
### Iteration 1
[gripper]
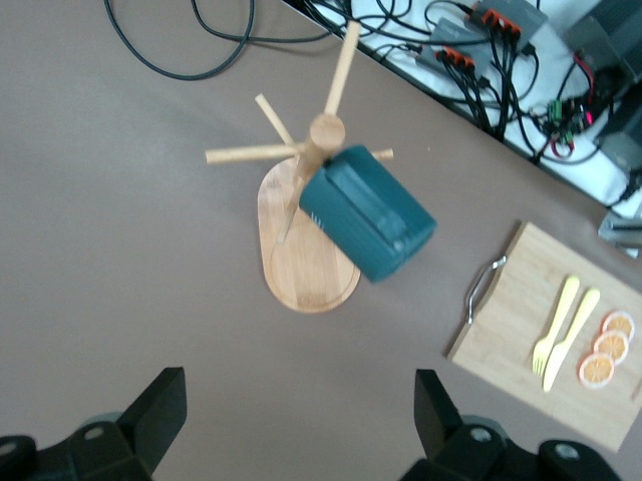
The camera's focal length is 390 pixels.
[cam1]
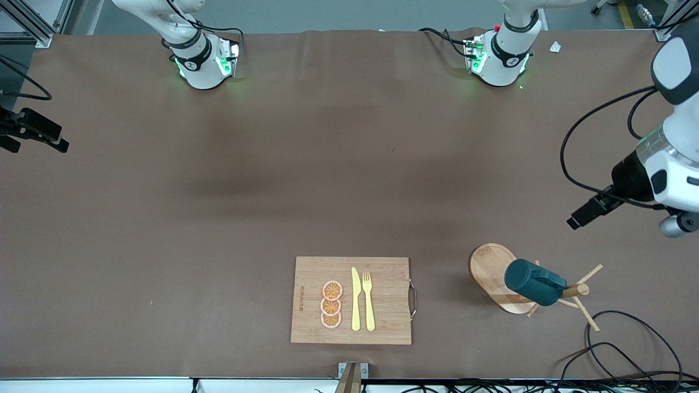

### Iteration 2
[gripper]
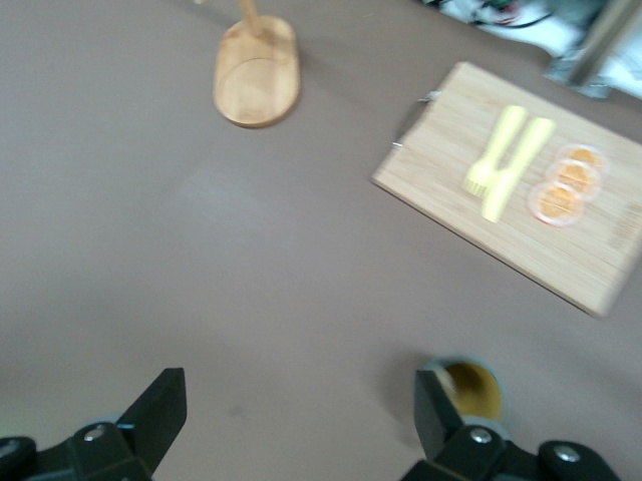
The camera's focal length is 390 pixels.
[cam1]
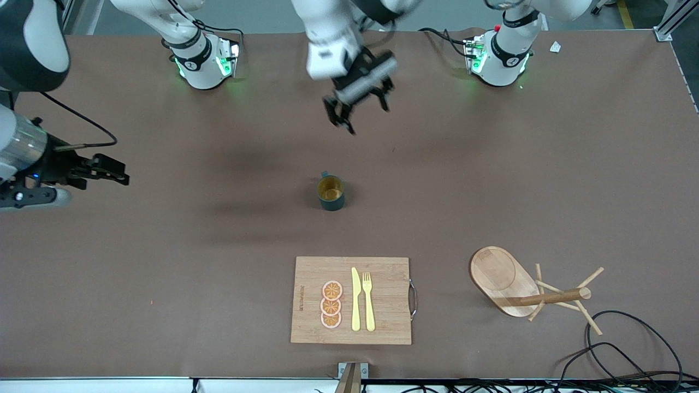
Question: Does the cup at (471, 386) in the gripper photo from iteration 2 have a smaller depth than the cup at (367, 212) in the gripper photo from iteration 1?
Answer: no

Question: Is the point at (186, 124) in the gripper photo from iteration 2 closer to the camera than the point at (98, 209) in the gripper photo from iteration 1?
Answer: no

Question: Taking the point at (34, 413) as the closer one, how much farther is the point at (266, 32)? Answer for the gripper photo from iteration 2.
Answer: around 13.7 centimetres

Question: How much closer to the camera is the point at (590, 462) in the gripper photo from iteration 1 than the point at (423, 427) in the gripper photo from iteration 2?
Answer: 4.3 centimetres

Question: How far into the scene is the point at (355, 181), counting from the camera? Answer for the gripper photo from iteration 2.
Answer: around 56.4 centimetres

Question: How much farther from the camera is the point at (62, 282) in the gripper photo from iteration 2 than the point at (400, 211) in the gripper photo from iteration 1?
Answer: 27.5 centimetres

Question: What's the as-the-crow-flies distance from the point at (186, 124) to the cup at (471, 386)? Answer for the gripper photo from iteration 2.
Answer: around 56.3 centimetres

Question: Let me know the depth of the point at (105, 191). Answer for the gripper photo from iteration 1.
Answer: around 51.4 centimetres

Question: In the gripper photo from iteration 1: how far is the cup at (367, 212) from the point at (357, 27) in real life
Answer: around 13.3 centimetres

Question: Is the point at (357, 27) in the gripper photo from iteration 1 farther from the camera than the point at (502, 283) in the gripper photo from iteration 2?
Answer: no

